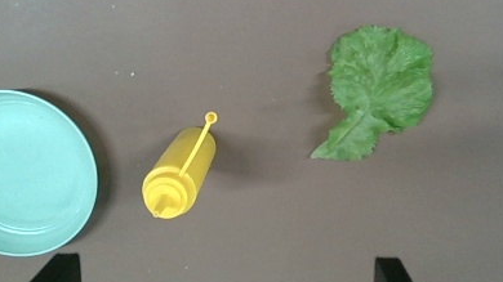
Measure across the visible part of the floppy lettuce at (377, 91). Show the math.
Physical size: about 14.4 cm
Edge pixels: (366, 156), (389, 28)
Size in the image = sqrt((389 - 366)^2 + (156 - 28)^2) = 130 px
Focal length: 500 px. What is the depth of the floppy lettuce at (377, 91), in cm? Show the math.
Depth = focal length * physical size / size in the image = 500 * 14.4 / 130 = 55.4 cm
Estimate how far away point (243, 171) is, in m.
0.575
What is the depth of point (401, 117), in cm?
54.4
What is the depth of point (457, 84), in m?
0.549
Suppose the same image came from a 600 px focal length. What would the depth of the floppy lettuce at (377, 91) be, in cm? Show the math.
Depth = focal length * physical size / size in the image = 600 * 14.4 / 130 = 66.5 cm
